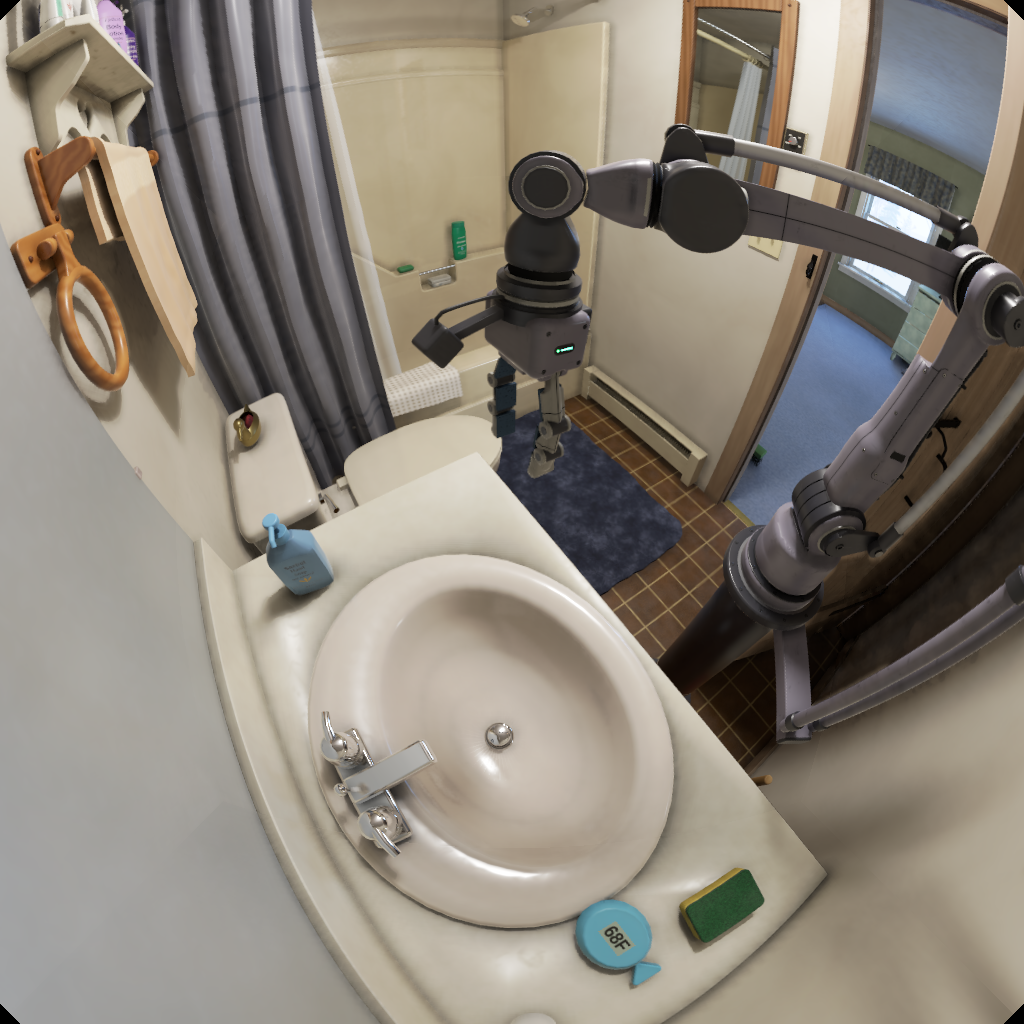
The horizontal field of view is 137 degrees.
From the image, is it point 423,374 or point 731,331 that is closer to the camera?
point 731,331

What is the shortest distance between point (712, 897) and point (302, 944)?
0.45 metres

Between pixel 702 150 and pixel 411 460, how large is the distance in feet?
3.98

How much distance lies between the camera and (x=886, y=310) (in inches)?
114.29

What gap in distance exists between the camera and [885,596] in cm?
109.5

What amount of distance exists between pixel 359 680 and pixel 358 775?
0.14 metres

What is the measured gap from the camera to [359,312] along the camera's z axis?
124.8 centimetres

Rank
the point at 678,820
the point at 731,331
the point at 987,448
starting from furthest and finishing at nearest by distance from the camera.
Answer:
the point at 731,331 → the point at 987,448 → the point at 678,820

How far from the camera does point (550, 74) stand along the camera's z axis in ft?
3.73

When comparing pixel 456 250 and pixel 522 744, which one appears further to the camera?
pixel 456 250

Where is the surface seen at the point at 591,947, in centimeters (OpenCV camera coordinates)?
(9.1, 49.7, 30.1)

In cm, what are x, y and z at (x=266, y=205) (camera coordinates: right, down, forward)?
(-64.1, -80.0, 78.5)

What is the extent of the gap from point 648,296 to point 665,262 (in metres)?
0.18

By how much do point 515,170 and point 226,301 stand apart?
1211 millimetres

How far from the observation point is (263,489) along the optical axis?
0.89 m

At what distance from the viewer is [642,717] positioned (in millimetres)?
498

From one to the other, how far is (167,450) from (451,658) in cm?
62.1

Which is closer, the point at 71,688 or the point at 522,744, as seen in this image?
the point at 71,688

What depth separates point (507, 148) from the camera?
1.64 meters

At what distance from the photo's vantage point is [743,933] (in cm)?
29.7

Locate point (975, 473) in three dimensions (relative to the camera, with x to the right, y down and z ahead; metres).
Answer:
(1.125, -0.093, 0.594)

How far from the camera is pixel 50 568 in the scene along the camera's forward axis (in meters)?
0.20

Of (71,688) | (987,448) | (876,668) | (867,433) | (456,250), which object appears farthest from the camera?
(456,250)
